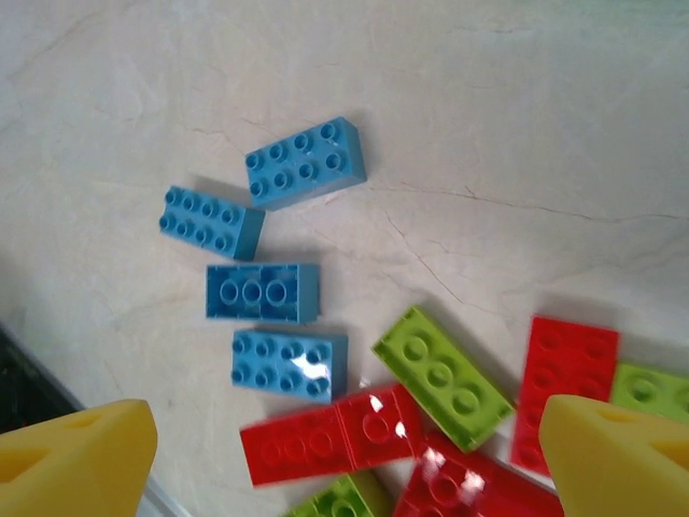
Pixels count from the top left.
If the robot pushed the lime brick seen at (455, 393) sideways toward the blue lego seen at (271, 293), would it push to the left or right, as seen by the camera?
Left
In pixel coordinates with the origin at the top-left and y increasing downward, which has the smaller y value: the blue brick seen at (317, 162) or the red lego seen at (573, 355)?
The blue brick
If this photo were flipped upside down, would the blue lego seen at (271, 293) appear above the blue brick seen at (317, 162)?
Yes
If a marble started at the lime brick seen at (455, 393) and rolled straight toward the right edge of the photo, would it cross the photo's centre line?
No
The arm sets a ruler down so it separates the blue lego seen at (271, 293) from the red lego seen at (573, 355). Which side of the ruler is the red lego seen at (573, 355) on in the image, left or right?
Right
